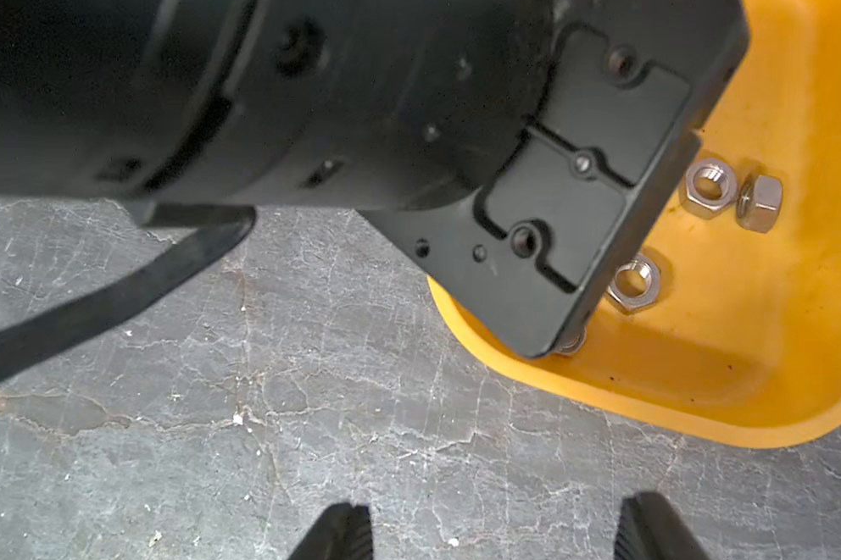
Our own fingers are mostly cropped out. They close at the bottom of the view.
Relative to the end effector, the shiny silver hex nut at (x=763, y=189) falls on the right.
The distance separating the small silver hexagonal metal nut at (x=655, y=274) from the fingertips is 18 centimeters.
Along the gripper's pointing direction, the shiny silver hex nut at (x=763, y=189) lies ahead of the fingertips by 17 centimeters.
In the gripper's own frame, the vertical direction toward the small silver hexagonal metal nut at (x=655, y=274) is down.
